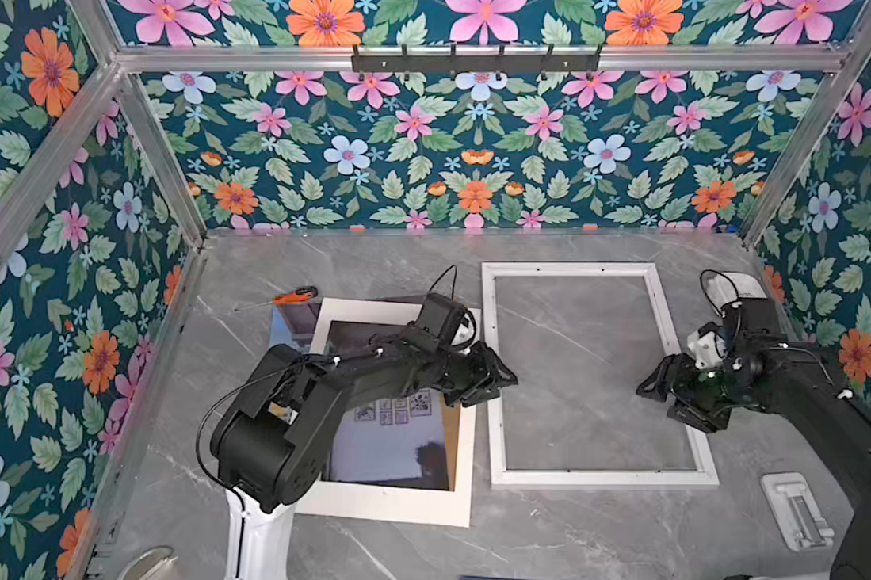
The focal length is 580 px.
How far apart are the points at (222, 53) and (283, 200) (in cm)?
32.4
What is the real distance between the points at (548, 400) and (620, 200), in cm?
46.9
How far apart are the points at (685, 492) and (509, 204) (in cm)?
62.6
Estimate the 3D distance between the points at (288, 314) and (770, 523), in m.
0.864
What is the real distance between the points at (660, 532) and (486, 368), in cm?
34.9
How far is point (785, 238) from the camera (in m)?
1.159
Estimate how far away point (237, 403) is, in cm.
54.9
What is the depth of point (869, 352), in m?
0.937
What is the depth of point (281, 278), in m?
1.150
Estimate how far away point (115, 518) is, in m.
0.884
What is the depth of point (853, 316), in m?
0.965
